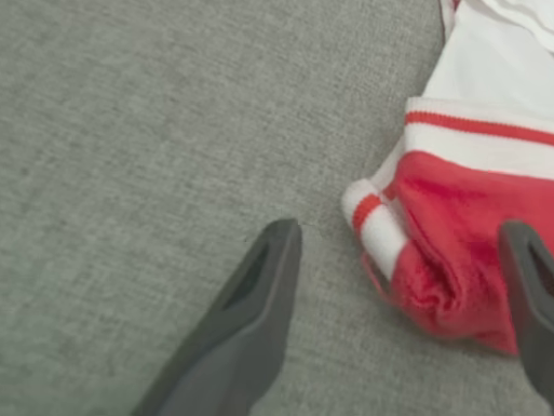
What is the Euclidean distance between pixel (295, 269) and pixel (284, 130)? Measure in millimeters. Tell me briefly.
From pixel (295, 269) to pixel (284, 130) it is 48 millimeters.

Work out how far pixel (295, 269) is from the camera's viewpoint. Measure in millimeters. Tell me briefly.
The scene depth at pixel (295, 269) is 99 millimeters.

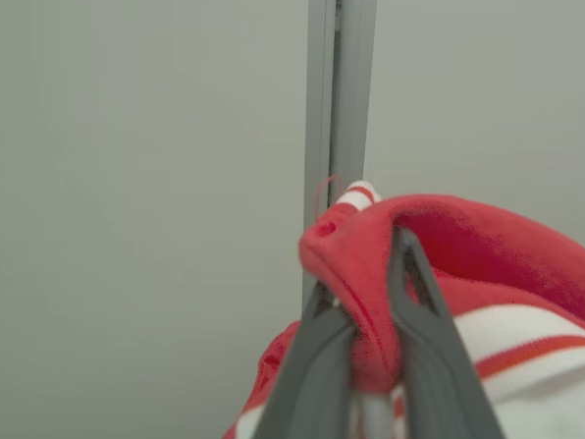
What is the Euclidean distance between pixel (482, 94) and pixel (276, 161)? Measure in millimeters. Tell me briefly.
From pixel (482, 94) to pixel (276, 161) it is 272 millimeters.

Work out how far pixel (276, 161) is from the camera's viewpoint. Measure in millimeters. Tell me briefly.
The scene depth at pixel (276, 161) is 544 millimeters.

